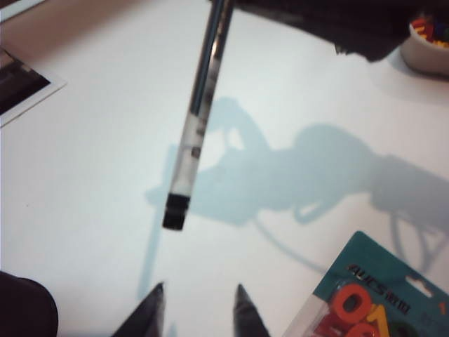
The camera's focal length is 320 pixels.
the pen at (177, 206) from gripper fingertips: 3cm
